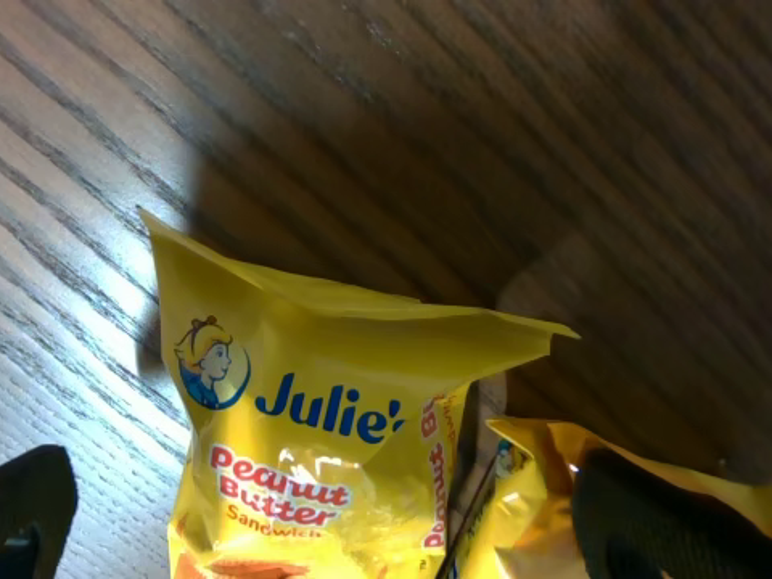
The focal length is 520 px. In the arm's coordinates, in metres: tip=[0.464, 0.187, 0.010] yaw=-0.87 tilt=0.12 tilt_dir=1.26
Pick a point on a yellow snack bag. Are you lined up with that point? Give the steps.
Yellow snack bag: pixel (324, 369)
Going straight down, the gripper lands at: (313, 475)
Gap right in the picture ≈ 0.002 m
Gap up in the picture ≈ 0.027 m
Picture right, in the arm's axes = (cos(yaw), sin(yaw)) = (cos(-0.87), sin(-0.87)) = (0.645, -0.764)
Picture up, in the arm's axes = (-sin(yaw), cos(yaw)) = (0.764, 0.645)
Move = gap right × picture right + gap up × picture up = 0.002 × (0.645, -0.764) + 0.027 × (0.764, 0.645) = (0.022, 0.016) m
Goal = tip + move = (0.464, 0.187) + (0.022, 0.016) = (0.486, 0.203) m
Length of the move = √(0.022² + 0.016²) = 0.027 m
Lined up (within 0.02 m)? 0.027 ≥ 0.02, so no
